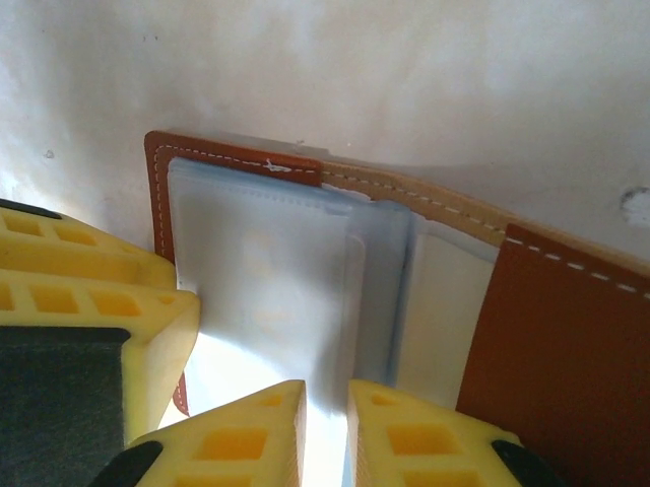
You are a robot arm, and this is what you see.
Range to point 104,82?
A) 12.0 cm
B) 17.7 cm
A
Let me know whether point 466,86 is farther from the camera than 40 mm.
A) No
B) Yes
B
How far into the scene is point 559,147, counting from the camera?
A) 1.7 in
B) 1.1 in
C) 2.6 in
C
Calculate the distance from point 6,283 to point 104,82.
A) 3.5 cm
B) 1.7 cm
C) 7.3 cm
C
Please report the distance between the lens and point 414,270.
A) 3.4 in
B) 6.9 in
A
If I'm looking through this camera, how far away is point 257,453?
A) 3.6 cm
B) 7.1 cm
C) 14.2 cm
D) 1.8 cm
B
